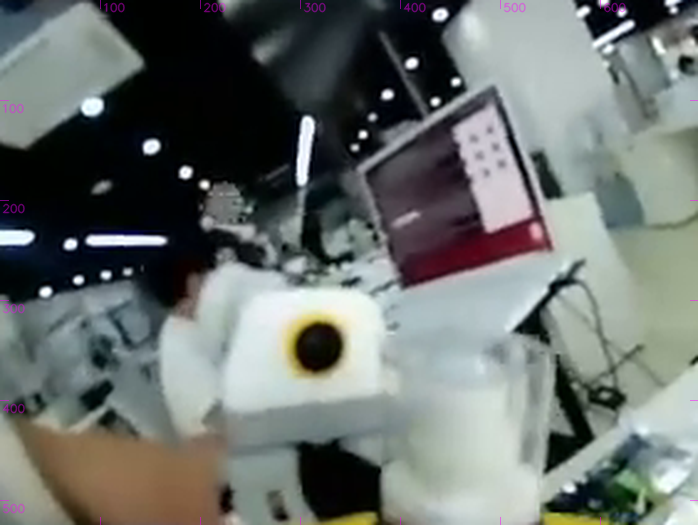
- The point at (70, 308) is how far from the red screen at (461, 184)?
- about 5.42 m
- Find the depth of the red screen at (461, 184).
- about 0.69 m
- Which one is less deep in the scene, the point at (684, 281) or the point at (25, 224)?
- the point at (684, 281)
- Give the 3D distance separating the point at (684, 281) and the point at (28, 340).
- about 5.65 m
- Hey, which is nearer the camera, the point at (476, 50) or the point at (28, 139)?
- the point at (28, 139)
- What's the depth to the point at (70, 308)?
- about 5.03 m
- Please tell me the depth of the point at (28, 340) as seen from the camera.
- about 4.58 m
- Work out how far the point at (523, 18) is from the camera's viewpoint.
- about 4.26 m
